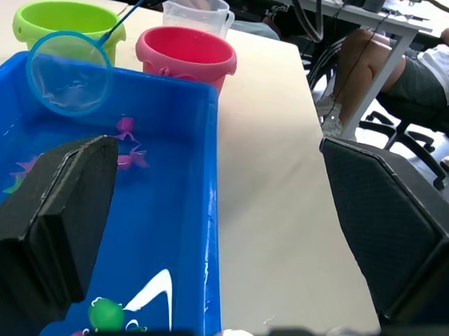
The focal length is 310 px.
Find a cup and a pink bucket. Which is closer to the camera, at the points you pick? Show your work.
Cup: pixel (218, 20), depth ≈ 47.6 cm
Pink bucket: pixel (193, 56), depth ≈ 40.4 cm
Depths: 40.4 < 47.6
Closer to the camera: pink bucket
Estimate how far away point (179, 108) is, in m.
0.322
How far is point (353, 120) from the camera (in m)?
1.325
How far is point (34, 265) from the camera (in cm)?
5.7
